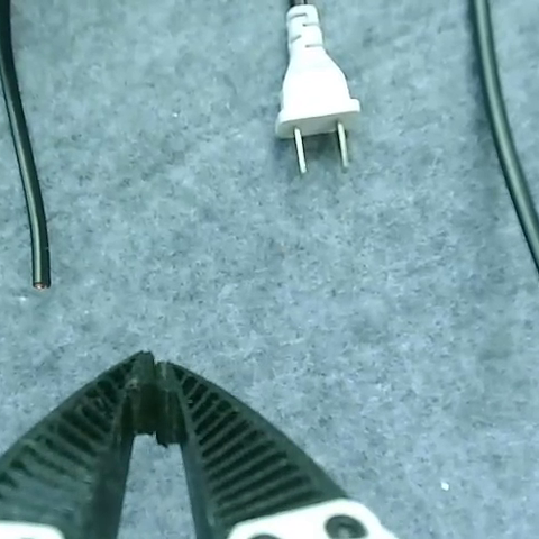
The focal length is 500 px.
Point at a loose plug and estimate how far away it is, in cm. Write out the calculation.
Pixel: (317, 92)
Opposite edges: (282, 85), (349, 91)
Size in the image = sqrt((349 - 282)**2 + (91 - 85)**2) = 67 px
True size ~ 2.0 cm
Depth = focal length * true size / size in the image = 500 * 2.0 / 67 = 14.9 cm
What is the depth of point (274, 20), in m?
0.166
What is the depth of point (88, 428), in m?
0.096
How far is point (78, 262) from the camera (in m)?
0.166
